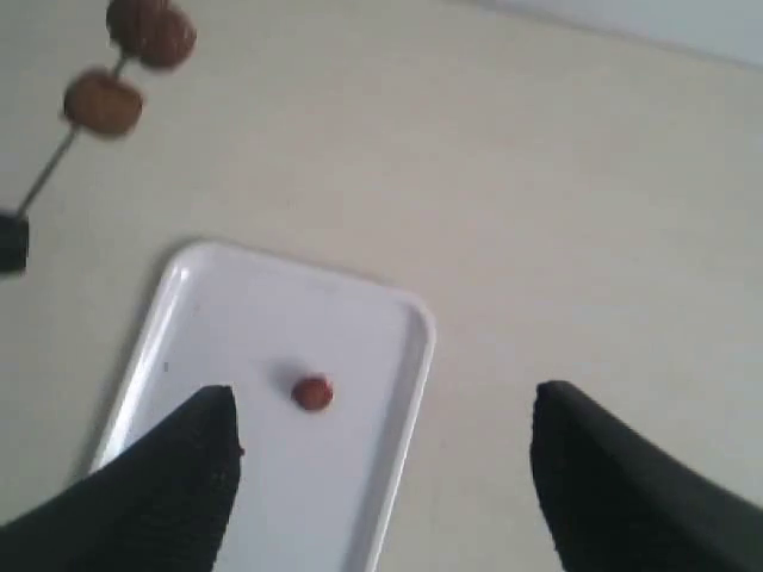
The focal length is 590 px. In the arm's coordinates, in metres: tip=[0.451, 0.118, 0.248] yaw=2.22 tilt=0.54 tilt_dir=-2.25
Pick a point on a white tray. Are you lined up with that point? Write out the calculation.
White tray: at (247, 321)
Spot straight below the gripper: (432, 381)
Offset right in the picture ≈ -0.128 m
Offset up in the picture ≈ 0.038 m
Picture right, in the arm's axes = (cos(yaw), sin(yaw)) = (cos(2.22), sin(2.22)) = (-0.605, 0.797)
Picture up, in the arm's axes = (-sin(yaw), cos(yaw)) = (-0.797, -0.605)
Move = offset right · picture right + offset up · picture up = -0.128 · (-0.605, 0.797) + 0.038 · (-0.797, -0.605) = (0.047, -0.125) m
New position = tip + move = (0.451, 0.118) + (0.047, -0.125) = (0.498, -0.007) m
Length of the move = √(0.047² + (-0.125)²) = 0.134 m
Lined up (within 0.02 m)? 0.134 ≥ 0.02, so no
